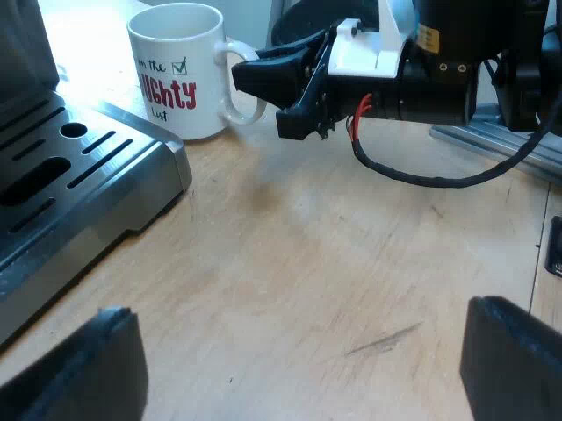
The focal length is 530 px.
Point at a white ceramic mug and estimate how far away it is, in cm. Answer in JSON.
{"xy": [176, 71], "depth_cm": 43.3}
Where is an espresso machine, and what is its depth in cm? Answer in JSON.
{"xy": [22, 53], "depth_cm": 39.5}
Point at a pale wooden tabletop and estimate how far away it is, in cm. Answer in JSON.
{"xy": [307, 246], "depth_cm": 43.3}
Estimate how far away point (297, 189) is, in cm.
48.0
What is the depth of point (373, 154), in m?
0.539
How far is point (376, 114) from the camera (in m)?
0.394
